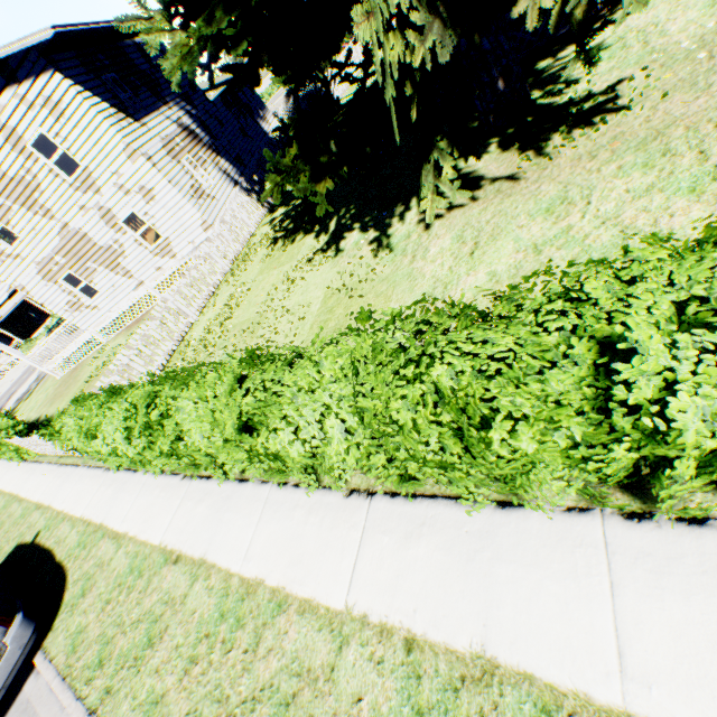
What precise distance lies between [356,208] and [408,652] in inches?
378

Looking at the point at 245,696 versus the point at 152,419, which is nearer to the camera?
the point at 245,696

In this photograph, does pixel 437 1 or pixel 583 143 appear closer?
pixel 437 1

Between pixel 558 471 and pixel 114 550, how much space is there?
760cm

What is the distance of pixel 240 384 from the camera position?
4.52 metres

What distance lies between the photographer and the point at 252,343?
8.69 meters

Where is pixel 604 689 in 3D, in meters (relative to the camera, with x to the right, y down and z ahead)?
(1.56, 2.10, 2.28)

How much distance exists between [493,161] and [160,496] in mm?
9172

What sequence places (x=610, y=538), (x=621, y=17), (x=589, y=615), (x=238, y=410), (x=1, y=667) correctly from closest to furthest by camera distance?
(x=589, y=615) → (x=610, y=538) → (x=238, y=410) → (x=621, y=17) → (x=1, y=667)

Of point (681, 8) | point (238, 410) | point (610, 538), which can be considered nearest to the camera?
point (610, 538)

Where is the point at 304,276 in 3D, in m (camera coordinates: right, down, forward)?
(-1.41, -2.14, 9.30)

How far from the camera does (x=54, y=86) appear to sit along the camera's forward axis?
11992 millimetres

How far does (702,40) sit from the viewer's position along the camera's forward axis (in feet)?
18.4

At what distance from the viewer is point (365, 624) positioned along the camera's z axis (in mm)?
3320

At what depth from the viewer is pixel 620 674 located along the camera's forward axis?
2273 millimetres

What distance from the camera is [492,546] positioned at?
311 centimetres

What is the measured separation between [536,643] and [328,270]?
7.61m

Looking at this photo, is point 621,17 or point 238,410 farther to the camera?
point 621,17

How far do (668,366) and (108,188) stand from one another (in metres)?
18.4

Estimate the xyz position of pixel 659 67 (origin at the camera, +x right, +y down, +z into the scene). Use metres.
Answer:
(4.92, -4.75, 5.86)

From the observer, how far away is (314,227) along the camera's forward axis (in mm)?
10938

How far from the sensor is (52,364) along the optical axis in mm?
21156

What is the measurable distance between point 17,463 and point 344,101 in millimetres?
24821
